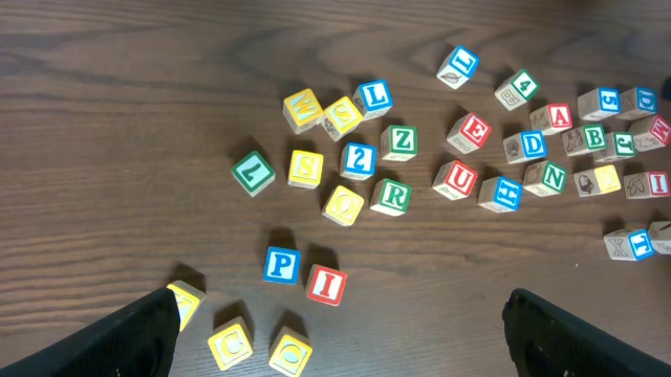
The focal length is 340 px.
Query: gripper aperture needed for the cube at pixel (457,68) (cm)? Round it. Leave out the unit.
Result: 4
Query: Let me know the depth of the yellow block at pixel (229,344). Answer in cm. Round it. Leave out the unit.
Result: 29
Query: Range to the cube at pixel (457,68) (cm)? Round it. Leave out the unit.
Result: 38
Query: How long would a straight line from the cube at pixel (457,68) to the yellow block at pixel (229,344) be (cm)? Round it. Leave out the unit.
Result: 36
